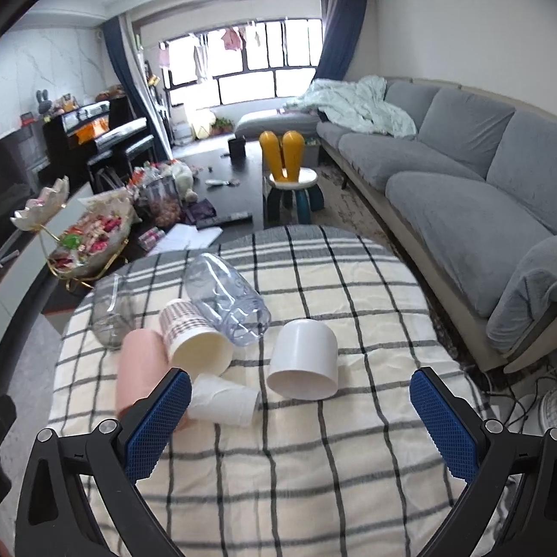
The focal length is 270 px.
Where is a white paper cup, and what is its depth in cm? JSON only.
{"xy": [302, 372], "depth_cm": 21.5}
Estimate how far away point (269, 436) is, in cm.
23.1
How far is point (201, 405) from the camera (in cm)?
21.3
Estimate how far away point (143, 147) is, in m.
2.072
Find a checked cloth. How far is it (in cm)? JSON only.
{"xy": [345, 474], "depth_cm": 19.9}
